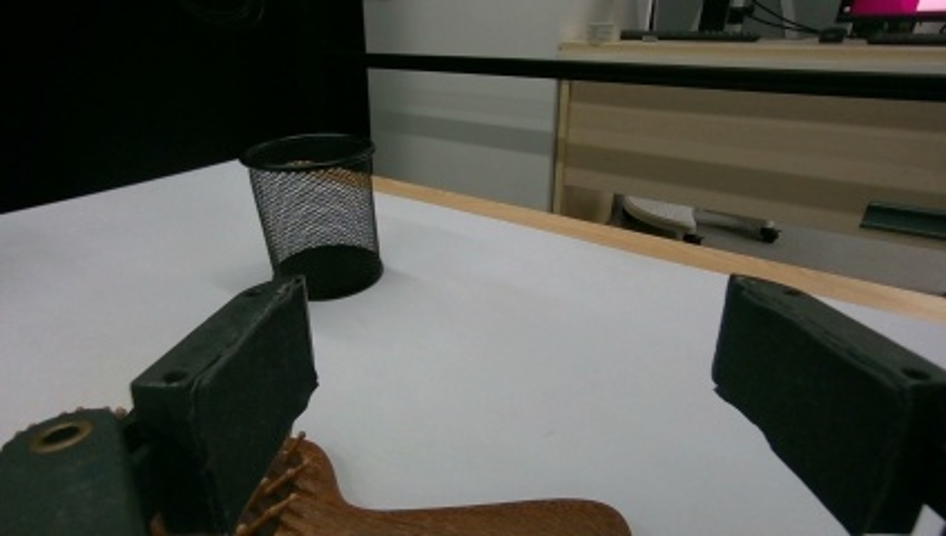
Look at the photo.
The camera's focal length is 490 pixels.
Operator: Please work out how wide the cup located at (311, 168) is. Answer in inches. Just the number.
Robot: 2.9
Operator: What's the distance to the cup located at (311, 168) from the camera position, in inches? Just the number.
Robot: 11.7
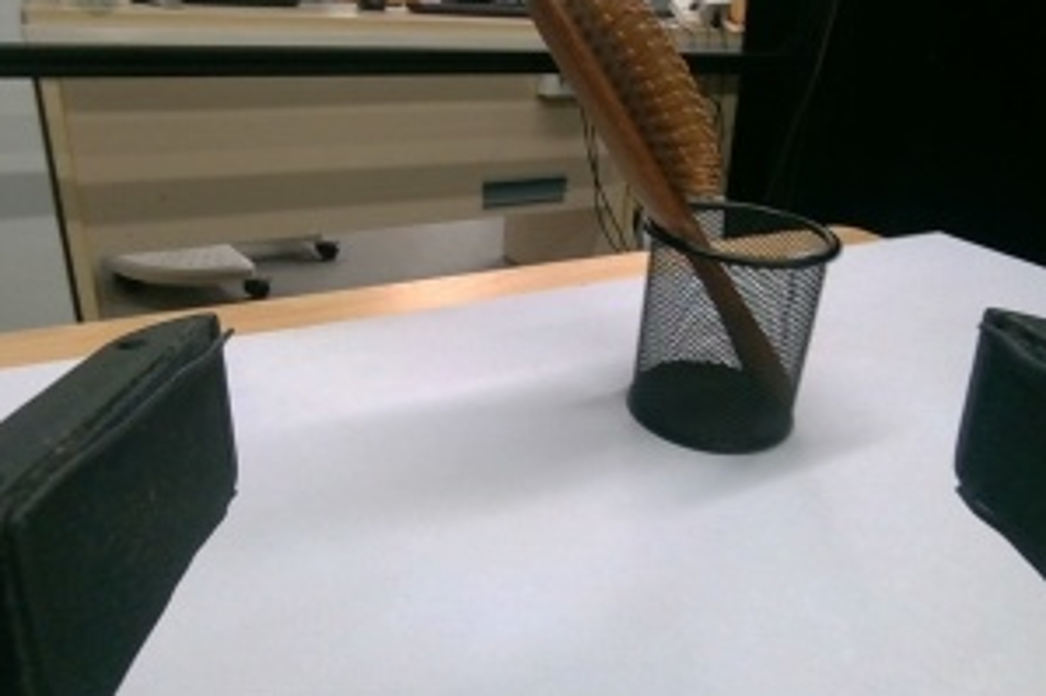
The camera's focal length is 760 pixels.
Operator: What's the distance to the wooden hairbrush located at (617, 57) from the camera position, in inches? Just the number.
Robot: 11.8
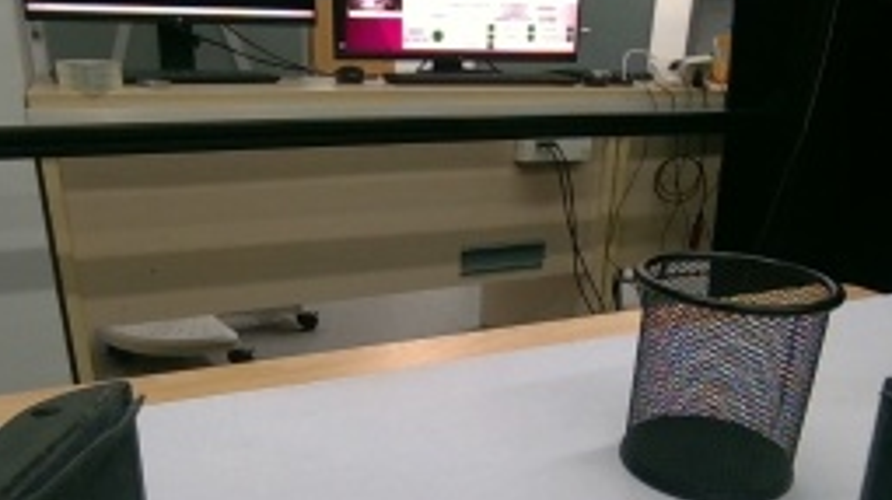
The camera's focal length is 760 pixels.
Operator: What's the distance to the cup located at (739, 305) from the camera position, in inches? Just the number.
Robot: 12.2
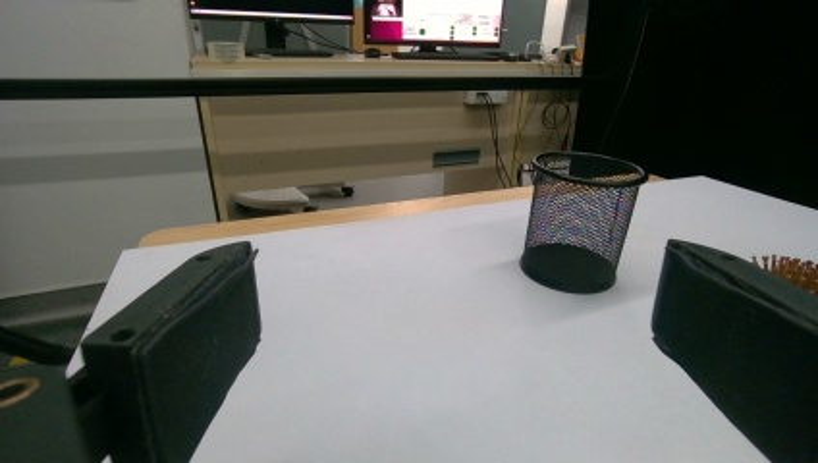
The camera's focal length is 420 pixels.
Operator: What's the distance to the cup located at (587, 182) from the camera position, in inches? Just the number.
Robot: 12.0
